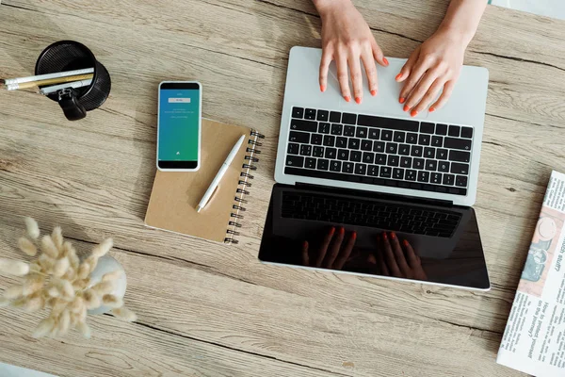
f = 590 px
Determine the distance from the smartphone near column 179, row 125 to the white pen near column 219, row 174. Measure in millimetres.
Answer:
99 millimetres
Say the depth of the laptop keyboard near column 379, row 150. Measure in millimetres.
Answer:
878 millimetres
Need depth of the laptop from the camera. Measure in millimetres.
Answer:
876 millimetres
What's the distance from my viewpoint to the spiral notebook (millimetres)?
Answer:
891 millimetres
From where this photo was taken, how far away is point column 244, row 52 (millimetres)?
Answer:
926 millimetres
